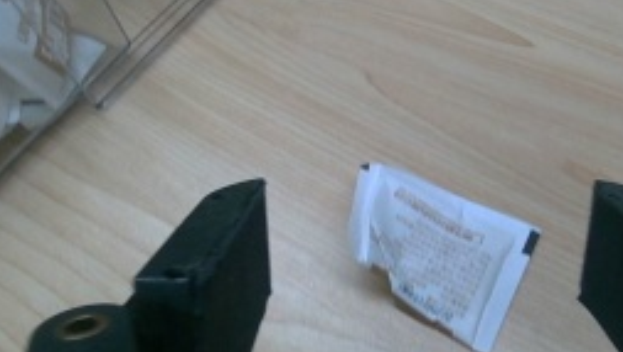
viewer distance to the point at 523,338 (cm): 17
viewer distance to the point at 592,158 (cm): 19
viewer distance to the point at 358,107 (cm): 22
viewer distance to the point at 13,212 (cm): 22
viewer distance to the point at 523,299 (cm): 17
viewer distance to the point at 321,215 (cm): 20
